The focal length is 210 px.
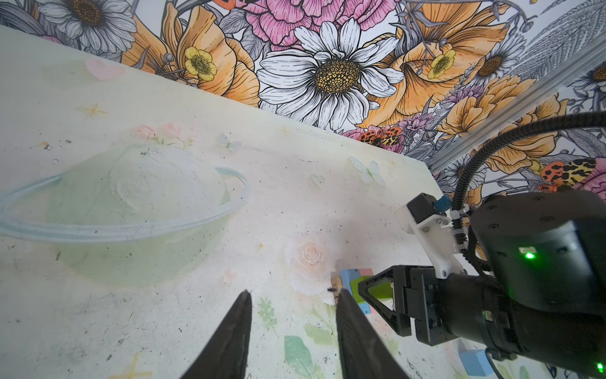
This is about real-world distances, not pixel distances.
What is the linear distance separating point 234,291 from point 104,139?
0.267 metres

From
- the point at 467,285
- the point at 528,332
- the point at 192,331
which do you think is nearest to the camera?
the point at 528,332

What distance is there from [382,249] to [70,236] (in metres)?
0.475

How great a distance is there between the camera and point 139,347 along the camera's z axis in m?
0.207

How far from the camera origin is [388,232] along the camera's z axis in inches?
18.68

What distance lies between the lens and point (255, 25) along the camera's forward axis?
38.4 cm

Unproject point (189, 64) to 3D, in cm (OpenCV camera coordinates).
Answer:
(-20.8, -21.5, 41.8)

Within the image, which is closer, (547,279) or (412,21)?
(547,279)

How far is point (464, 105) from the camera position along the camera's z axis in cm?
62.1

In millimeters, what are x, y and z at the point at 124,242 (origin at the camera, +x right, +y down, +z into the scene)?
(-197, 65, 246)

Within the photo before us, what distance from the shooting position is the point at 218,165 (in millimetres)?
362

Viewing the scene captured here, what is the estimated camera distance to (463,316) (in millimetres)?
203

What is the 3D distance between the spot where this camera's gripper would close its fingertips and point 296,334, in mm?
228

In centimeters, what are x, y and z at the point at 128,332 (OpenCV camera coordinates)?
(-16.4, 13.8, 20.9)

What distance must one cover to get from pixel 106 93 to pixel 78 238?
22.7 cm

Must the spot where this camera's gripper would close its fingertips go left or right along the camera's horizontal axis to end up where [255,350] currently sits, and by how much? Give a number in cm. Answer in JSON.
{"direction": "left", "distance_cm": 4.6}

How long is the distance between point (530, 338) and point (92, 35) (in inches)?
25.89

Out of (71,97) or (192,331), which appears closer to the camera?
(192,331)

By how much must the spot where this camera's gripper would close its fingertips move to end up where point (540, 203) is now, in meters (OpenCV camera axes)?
(0.177, -0.037, 0.059)

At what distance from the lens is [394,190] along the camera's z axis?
582mm

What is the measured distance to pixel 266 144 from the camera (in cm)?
44.5

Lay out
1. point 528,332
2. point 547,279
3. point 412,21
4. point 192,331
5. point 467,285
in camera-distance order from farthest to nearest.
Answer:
1. point 412,21
2. point 192,331
3. point 467,285
4. point 528,332
5. point 547,279

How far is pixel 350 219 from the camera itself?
0.441 m

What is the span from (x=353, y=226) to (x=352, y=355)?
37.4 centimetres

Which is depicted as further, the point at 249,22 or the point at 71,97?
the point at 249,22

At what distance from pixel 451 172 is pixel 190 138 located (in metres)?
0.868

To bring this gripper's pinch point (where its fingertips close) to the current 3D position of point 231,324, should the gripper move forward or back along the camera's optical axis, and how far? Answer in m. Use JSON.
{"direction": "back", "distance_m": 0.021}
